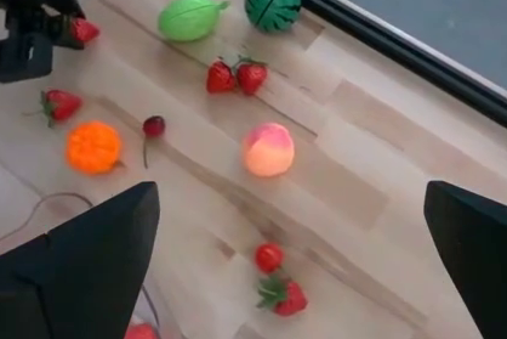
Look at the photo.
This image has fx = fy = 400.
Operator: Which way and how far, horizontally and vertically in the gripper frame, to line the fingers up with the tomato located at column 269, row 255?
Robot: Left 0.008 metres, down 0.176 metres
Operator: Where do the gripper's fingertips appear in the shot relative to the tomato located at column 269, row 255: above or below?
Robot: Above
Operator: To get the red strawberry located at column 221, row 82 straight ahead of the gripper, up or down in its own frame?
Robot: Down
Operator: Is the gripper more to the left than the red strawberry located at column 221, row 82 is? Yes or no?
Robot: No
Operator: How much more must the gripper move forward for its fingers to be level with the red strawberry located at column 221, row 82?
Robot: 0.316 metres
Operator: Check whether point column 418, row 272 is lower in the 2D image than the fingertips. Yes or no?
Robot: Yes
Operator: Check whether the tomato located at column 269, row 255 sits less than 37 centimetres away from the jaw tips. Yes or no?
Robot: Yes
